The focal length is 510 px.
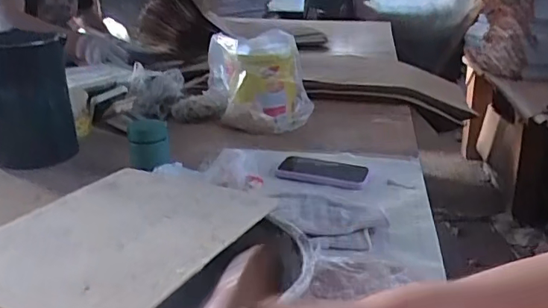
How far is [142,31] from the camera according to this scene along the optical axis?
2533 mm

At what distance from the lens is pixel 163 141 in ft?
2.804

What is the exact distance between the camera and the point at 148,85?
126.8 cm

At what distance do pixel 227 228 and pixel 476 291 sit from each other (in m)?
0.294

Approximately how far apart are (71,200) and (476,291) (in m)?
0.486

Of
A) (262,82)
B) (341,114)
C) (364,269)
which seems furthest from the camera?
(341,114)

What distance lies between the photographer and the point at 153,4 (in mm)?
2291

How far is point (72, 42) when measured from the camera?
1.618 metres

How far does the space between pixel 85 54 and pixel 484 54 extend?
163.7 centimetres

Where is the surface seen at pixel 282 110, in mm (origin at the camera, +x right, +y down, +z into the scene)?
(19, -94, 1100)

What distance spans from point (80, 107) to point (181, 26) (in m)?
1.319

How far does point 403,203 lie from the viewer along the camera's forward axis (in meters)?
0.780

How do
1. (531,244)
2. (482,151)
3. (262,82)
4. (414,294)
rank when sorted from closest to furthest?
(414,294) < (262,82) < (531,244) < (482,151)

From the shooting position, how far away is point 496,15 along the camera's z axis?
7.128ft

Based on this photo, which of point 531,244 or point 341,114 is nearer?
point 341,114

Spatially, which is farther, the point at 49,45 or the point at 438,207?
the point at 438,207

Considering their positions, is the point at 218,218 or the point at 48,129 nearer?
the point at 218,218

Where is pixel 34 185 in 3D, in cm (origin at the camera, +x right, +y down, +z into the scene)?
(-40.1, 5.3, 86.2)

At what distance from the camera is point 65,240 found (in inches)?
20.45

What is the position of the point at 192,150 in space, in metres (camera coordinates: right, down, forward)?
(-0.165, -0.008, 1.048)

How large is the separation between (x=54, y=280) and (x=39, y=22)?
4.801 feet

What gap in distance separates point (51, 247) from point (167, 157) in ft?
1.211

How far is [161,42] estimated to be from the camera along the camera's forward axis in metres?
2.487
